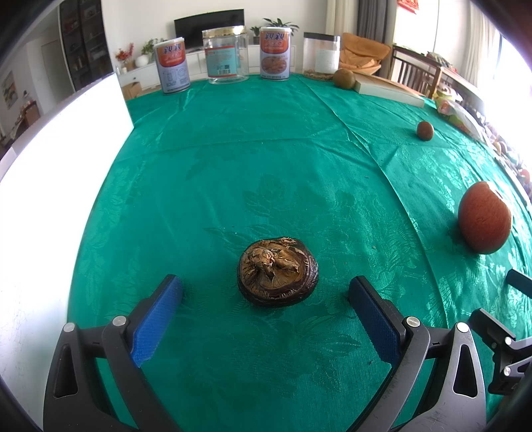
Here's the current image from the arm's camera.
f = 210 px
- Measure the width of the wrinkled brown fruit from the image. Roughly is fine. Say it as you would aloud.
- four centimetres
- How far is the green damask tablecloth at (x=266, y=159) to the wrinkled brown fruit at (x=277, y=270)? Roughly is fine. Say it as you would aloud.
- twelve centimetres
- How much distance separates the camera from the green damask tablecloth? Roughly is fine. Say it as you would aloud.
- eighteen centimetres
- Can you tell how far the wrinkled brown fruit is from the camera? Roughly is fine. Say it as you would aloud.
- nine centimetres
